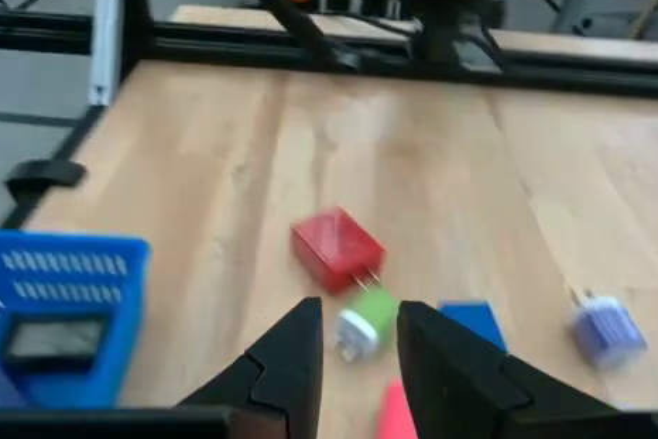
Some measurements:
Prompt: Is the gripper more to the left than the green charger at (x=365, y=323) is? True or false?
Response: true

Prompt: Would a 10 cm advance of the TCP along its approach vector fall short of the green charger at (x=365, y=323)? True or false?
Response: true

